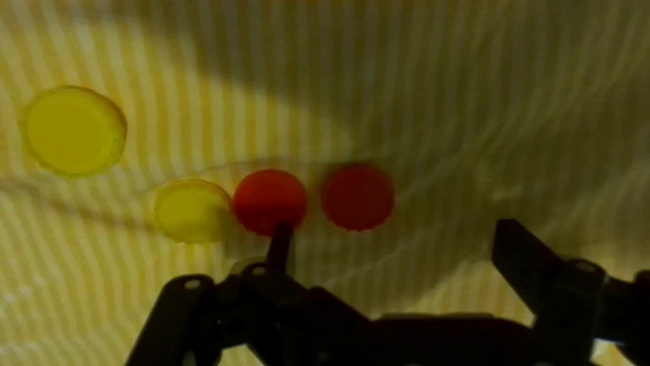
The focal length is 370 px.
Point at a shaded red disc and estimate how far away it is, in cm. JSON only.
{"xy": [358, 197], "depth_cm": 15.2}
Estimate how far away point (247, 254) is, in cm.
17.0
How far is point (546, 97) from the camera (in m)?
0.14
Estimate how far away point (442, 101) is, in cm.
14.3
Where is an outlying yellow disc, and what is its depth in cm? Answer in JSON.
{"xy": [74, 131], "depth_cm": 13.4}
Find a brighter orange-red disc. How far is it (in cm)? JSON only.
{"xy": [269, 199], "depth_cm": 15.2}
